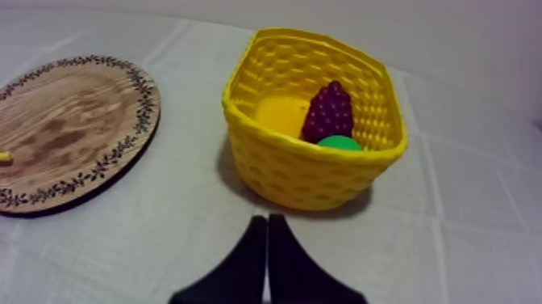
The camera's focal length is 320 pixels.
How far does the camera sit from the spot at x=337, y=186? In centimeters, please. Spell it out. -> twenty-seven centimetres
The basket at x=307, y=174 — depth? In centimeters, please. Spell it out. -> twenty-six centimetres
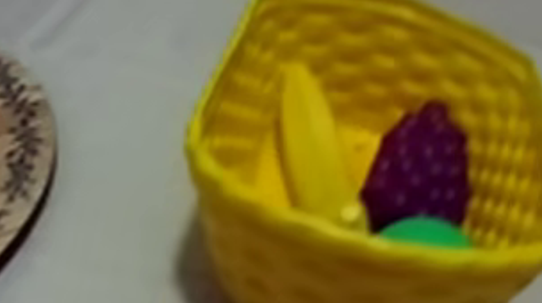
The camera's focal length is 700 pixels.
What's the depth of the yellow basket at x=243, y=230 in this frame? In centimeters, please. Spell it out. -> twenty-eight centimetres
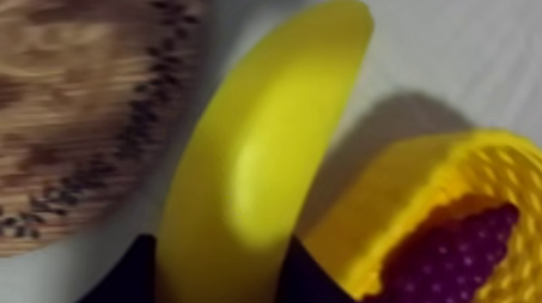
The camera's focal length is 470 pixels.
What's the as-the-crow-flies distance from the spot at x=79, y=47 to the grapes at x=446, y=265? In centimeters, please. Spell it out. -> twenty-eight centimetres
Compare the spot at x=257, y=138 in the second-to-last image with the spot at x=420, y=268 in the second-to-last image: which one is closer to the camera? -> the spot at x=420, y=268 in the second-to-last image
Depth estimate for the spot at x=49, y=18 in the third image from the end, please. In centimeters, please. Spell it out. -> fifty-three centimetres
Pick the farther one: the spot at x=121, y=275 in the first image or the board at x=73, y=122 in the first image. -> the board at x=73, y=122 in the first image
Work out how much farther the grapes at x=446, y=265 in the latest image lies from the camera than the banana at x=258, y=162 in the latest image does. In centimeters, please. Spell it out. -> twenty centimetres
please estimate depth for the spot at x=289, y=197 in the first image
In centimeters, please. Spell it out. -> thirty centimetres
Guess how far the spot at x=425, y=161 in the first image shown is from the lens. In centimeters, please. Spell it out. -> forty-two centimetres
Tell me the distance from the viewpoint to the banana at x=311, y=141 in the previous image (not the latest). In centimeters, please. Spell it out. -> forty-one centimetres
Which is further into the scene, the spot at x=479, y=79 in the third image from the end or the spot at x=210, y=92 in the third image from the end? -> the spot at x=479, y=79 in the third image from the end
